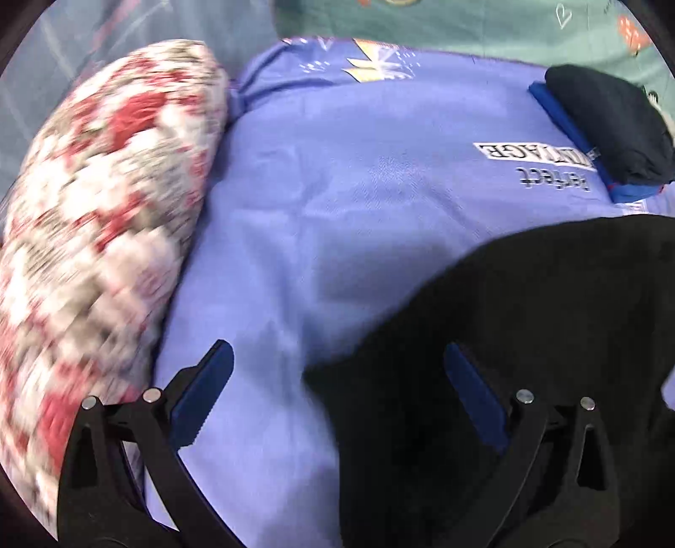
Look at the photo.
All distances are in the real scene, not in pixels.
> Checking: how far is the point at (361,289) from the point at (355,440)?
approx. 10.1 centimeters
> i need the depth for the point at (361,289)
approx. 17.8 centimeters
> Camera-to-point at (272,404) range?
approx. 15.5 centimeters
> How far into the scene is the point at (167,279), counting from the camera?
approx. 18.6 centimeters
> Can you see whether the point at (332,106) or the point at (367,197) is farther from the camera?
the point at (332,106)
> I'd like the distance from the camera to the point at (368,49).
approx. 26.9 centimeters
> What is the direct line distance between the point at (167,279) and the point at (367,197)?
approx. 18.2 centimeters
